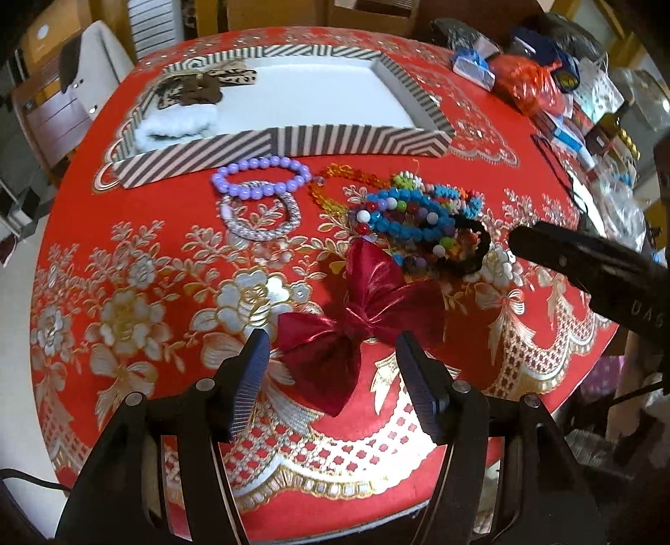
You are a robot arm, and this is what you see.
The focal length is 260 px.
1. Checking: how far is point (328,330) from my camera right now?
approximately 14.4 cm
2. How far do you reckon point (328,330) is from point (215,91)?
approximately 28.9 cm
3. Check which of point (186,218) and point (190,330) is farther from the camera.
point (186,218)
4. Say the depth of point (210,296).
approximately 15.8 cm
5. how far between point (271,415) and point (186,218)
approximately 15.5 cm
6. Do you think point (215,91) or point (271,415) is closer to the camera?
point (271,415)
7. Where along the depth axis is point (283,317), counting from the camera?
approximately 14.4 cm
